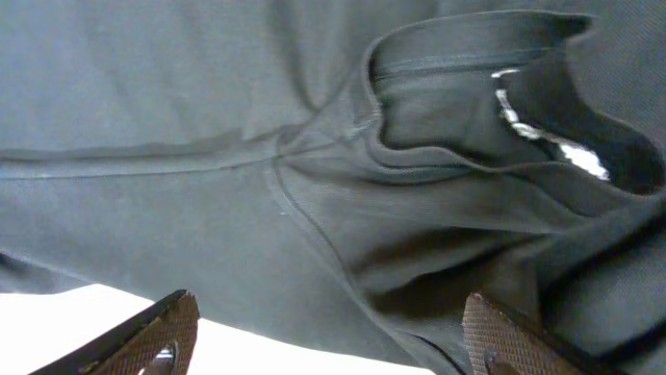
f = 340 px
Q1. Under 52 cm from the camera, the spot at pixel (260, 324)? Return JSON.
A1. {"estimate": true}

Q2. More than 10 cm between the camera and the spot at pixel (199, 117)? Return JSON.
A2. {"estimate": true}

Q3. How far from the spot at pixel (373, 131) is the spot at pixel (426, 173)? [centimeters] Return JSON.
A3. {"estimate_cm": 3.3}

